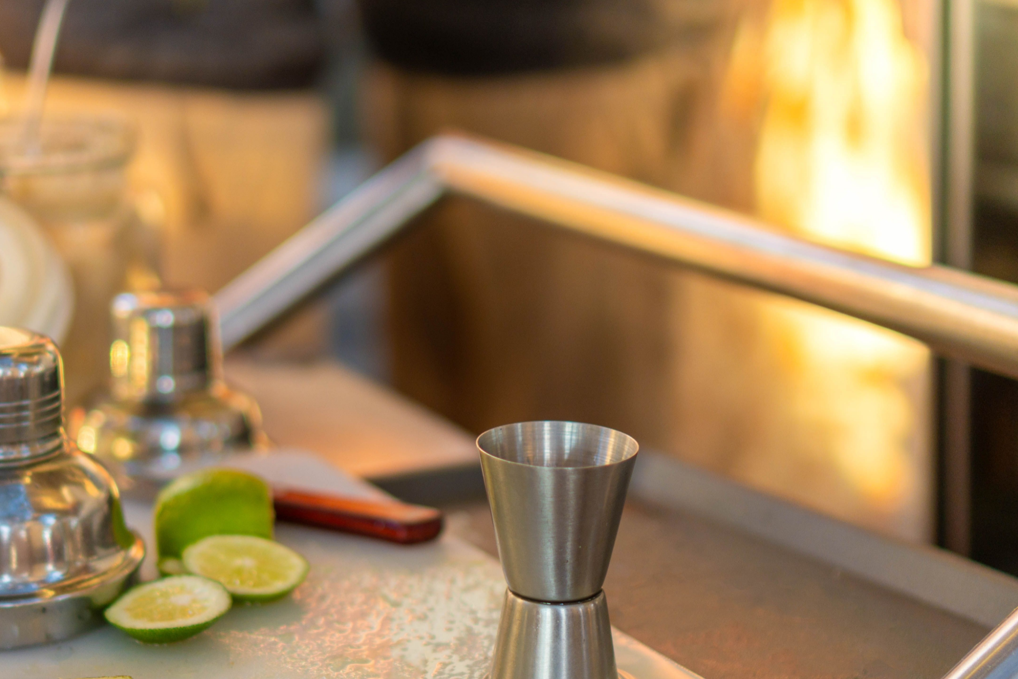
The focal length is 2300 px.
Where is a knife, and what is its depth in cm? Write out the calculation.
Position in the image: (359, 515)
Edges: (272, 502), (441, 528)
Size in the image = √((441 - 272)² + (528 - 502)²) = 171 px
Physical size ≈ 5.6 cm
Depth = focal length · physical size / size in the image = 2300 · 5.6 / 171 = 75.3 cm
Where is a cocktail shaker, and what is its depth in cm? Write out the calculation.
Position in the image: (165, 392)
Edges: (153, 483), (175, 292)
Size in the image = √((175 - 153)² + (483 - 292)²) = 192 px
Physical size ≈ 6.9 cm
Depth = focal length · physical size / size in the image = 2300 · 6.9 / 192 = 82.7 cm
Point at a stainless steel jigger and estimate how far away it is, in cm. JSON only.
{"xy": [554, 560], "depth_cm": 60.8}
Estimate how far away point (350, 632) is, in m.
0.678
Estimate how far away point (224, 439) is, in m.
0.831
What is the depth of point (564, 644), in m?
0.619
